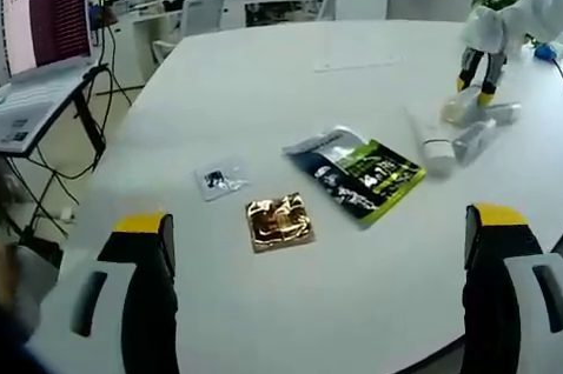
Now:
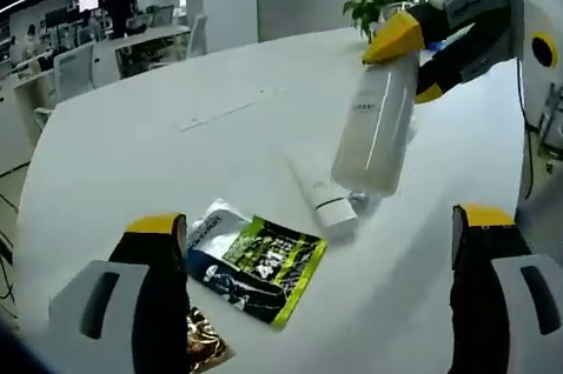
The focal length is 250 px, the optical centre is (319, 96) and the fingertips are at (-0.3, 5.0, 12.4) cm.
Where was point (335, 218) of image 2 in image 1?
[436, 153]
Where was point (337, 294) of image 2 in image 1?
[421, 214]
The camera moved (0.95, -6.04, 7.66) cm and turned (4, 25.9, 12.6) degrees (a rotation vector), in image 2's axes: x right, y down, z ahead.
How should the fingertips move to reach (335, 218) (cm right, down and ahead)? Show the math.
Same point in image 1: (436, 153)
Lens distortion: too large to triangulate
Depth by eye ≈ 24.9 cm
Right of the camera ≈ 1.7 cm
Down from the camera ≈ 13.3 cm
From the fingertips = (right, down, depth) - fingertips = (1.7, 13.3, 24.9) - (-0.3, 5.0, 12.4) = (2.0, 8.3, 12.5) cm
Is that point where the fingertips would close? no
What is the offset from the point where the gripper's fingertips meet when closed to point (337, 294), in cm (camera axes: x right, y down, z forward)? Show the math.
Same point in image 1: (421, 214)
Lens distortion: too large to triangulate
Depth by eye ≈ 18.7 cm
Right of the camera ≈ 1.8 cm
Down from the camera ≈ 19.4 cm
From the fingertips = (right, down, depth) - fingertips = (1.8, 19.4, 18.7) - (-0.3, 5.0, 12.4) = (2.1, 14.4, 6.3) cm
Is that point where the fingertips would close? no
